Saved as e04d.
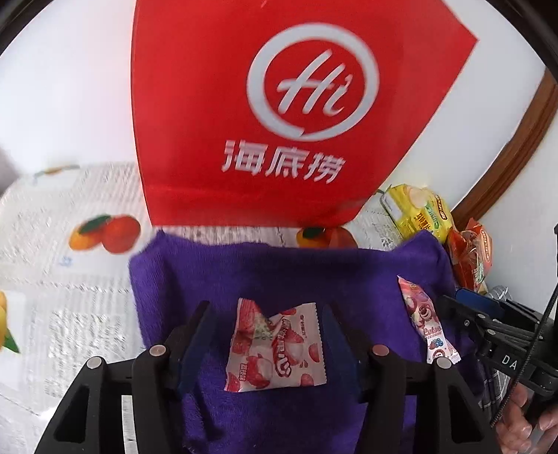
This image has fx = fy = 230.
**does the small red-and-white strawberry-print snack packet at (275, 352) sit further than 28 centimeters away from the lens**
No

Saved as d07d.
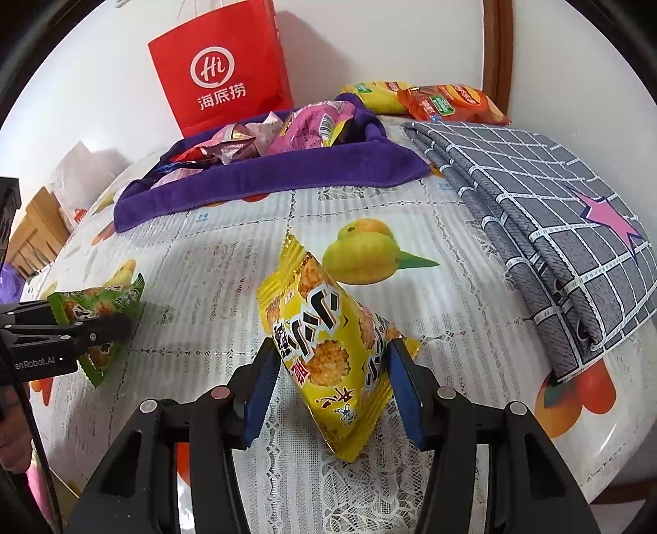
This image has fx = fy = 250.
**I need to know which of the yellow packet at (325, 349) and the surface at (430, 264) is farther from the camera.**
The surface at (430, 264) is the farther one.

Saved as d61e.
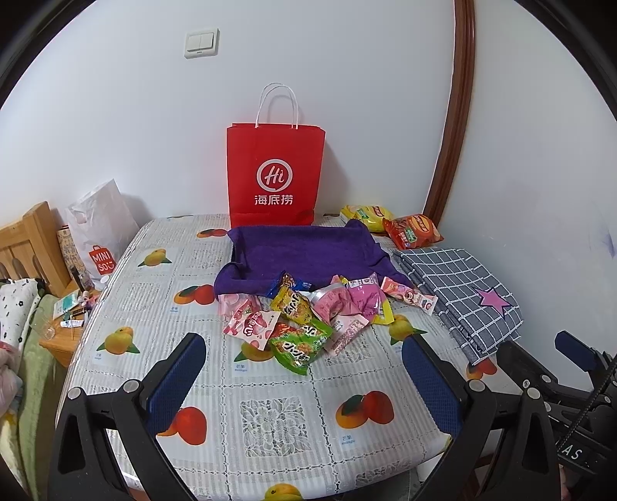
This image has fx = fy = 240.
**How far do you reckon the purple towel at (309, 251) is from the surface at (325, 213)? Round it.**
My estimate is 25 centimeters.

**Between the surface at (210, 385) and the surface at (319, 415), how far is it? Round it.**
Straight line: 15 centimeters.

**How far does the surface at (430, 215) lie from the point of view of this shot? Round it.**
I'd estimate 80 centimeters.

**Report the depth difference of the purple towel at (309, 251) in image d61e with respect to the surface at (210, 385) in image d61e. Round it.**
That's about 28 centimeters.

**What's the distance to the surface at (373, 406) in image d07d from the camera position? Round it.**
Its depth is about 10 centimeters.

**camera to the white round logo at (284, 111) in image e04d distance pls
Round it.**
13 centimeters, roughly.

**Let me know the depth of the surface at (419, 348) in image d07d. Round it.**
I'd say 13 centimeters.

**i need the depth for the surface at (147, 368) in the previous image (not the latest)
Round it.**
13 centimeters from the camera.

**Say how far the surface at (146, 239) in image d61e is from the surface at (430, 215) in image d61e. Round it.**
95 centimeters

